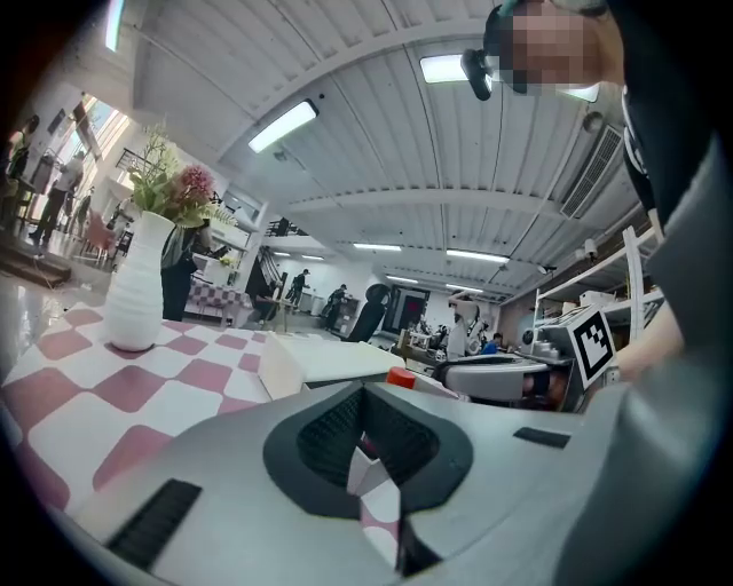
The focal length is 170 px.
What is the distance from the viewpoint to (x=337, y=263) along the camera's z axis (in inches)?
203.19

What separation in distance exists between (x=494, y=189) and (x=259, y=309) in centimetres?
504.2

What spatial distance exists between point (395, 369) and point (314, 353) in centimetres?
13.3

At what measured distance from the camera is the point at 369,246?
407.6 centimetres

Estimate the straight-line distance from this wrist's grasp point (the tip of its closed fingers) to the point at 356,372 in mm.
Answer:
142

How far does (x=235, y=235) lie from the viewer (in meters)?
5.42

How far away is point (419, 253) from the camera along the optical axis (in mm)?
4459

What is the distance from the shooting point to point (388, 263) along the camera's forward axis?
569.4 cm

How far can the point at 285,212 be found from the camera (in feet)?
12.20

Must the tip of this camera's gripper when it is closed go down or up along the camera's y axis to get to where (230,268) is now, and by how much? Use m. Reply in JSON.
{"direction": "up", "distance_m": 0.307}

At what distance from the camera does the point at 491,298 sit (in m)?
5.10

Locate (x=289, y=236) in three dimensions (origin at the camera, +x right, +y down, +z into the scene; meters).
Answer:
(-2.570, -1.825, 5.282)

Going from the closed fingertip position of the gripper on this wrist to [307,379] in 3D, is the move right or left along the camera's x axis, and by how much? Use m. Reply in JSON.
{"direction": "left", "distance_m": 0.074}

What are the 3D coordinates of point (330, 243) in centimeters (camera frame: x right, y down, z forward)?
(-104.8, -138.2, 477.3)

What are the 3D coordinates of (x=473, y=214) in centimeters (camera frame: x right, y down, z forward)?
(176.9, -128.4, 247.7)

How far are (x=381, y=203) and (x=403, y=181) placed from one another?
1.712ft

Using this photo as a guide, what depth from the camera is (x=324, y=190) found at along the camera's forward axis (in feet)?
9.58

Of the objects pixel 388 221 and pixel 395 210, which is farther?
pixel 388 221

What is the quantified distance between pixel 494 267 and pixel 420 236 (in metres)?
2.12

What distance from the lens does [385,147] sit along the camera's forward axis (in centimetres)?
177.3

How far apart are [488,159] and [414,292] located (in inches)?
179.14

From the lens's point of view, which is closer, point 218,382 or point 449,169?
point 218,382

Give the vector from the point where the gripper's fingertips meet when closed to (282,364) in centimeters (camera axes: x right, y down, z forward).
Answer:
(-12.2, 4.5, 9.9)

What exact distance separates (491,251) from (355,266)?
356.1 cm

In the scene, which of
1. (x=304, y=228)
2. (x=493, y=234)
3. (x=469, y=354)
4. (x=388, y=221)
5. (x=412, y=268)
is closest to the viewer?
(x=469, y=354)

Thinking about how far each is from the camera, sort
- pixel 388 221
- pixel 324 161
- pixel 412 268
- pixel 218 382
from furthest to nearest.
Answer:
1. pixel 412 268
2. pixel 388 221
3. pixel 324 161
4. pixel 218 382
